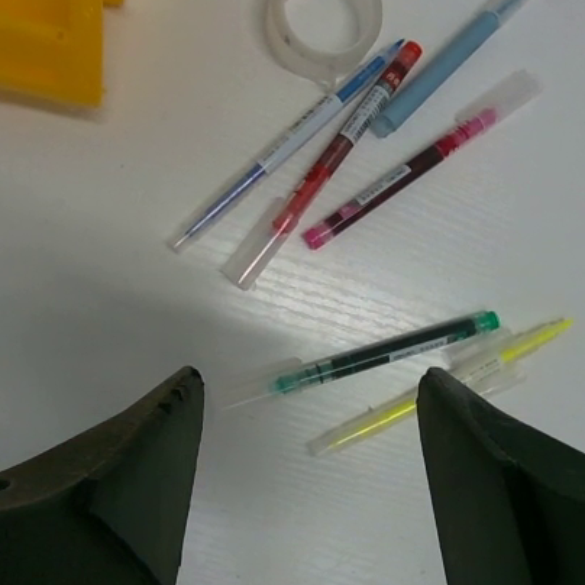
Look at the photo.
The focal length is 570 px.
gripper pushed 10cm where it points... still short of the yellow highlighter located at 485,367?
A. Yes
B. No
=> B
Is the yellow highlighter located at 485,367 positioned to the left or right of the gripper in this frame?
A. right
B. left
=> A
